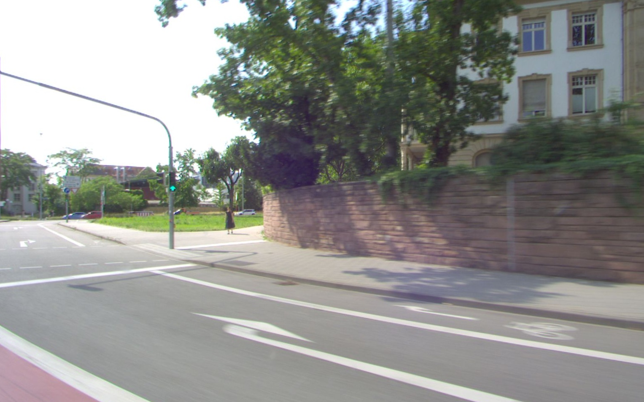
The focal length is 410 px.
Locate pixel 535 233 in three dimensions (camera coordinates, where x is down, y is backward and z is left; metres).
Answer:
(0.73, -9.37, -4.91)

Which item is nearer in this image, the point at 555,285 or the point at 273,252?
the point at 555,285

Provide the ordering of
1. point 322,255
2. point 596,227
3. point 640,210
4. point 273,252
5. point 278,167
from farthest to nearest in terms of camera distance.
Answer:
point 278,167
point 273,252
point 322,255
point 596,227
point 640,210

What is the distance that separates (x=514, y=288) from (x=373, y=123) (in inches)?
243

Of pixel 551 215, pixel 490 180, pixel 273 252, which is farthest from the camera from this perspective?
pixel 273 252

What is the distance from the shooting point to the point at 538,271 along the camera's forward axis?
9293 mm

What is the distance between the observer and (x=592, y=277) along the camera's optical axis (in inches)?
338

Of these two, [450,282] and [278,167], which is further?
[278,167]

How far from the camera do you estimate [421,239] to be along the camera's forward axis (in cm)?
1155

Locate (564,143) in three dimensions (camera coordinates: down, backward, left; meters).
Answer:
(-1.28, -9.52, -5.66)

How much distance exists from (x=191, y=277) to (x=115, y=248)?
934cm

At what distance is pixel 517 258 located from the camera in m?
9.61

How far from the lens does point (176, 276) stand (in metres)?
10.2

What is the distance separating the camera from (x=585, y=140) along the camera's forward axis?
914 centimetres

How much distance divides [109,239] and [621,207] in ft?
74.4

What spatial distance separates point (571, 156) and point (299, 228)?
10.5 metres

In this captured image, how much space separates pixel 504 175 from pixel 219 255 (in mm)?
9193

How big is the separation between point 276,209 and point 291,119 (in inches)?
170

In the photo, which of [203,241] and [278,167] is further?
[203,241]

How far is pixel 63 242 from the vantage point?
65.9 ft

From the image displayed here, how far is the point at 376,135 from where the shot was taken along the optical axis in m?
12.6

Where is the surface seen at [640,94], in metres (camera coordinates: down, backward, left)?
(-2.56, -10.12, -7.93)

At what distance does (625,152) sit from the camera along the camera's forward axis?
8.70 m
